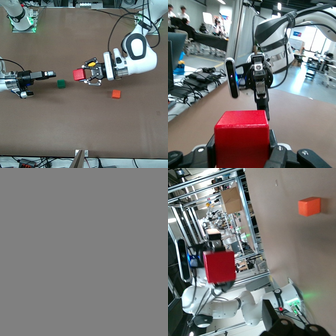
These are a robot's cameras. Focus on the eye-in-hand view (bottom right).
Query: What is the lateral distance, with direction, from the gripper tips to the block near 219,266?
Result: 0.4 in to the left or so.
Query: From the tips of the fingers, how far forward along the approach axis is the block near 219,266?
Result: The block near 219,266 is 2.9 in ahead.
